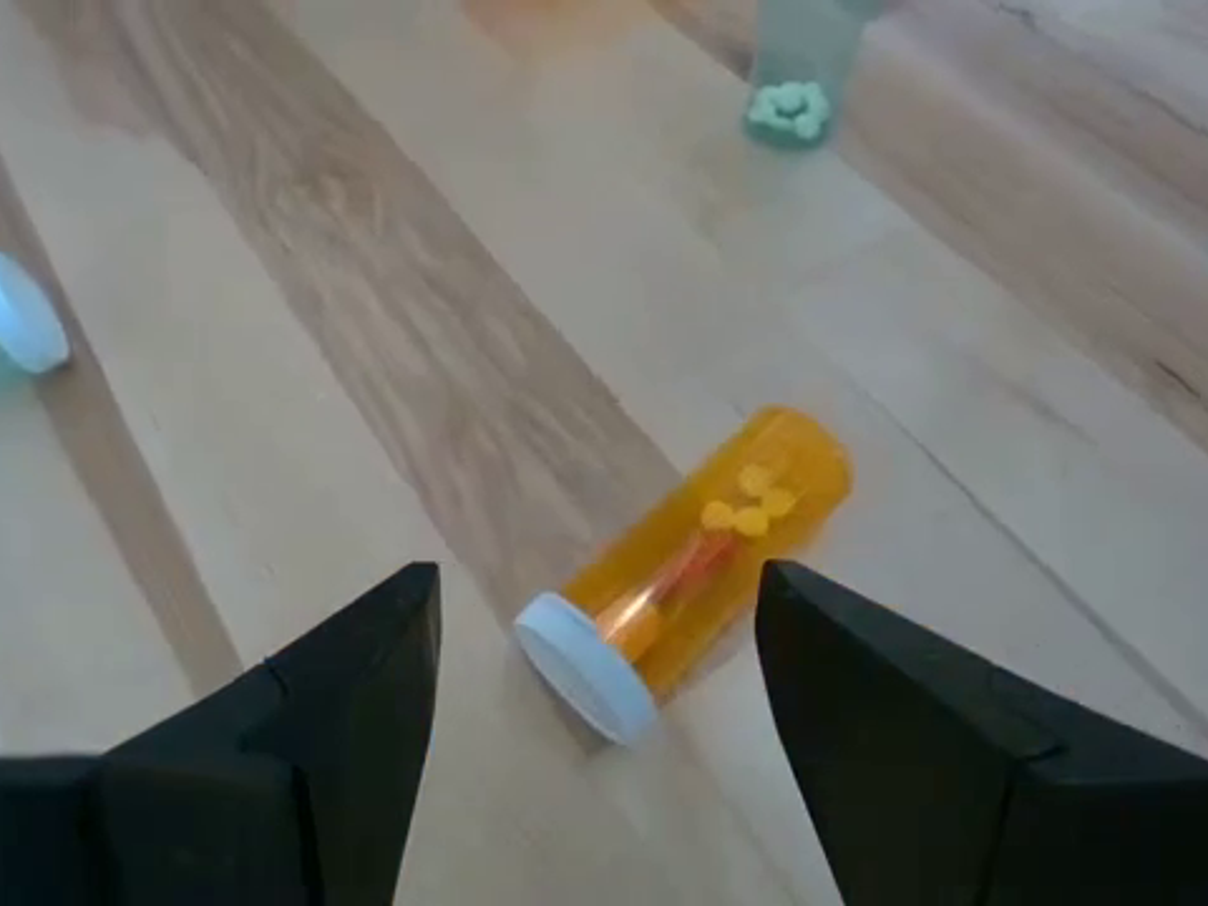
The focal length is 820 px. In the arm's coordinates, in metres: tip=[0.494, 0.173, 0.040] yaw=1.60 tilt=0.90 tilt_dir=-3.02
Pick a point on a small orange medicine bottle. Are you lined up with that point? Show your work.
Small orange medicine bottle: at (612, 637)
Going straight down, the gripper lands at: (612, 646)
Offset right in the picture ~ 0.000 m
Offset up in the picture ~ 0.003 m
Picture right, in the arm's axes = (cos(yaw), sin(yaw)) = (cos(1.60), sin(1.60)) = (-0.029, 1.000)
Picture up, in the arm's axes = (-sin(yaw), cos(yaw)) = (-1.000, -0.029)
Move = offset right * picture right + offset up * picture up = 0.000 * (-0.029, 1.000) + 0.003 * (-1.000, -0.029) = (-0.003, 0.000) m
New position = tip + move = (0.494, 0.173) + (-0.003, 0.000) = (0.491, 0.173) m
Length of the move = sqrt((-0.003)**2 + 0.000**2) = 0.003 m
Lined up (within 0.02 m)? 0.003 < 0.02, so yes
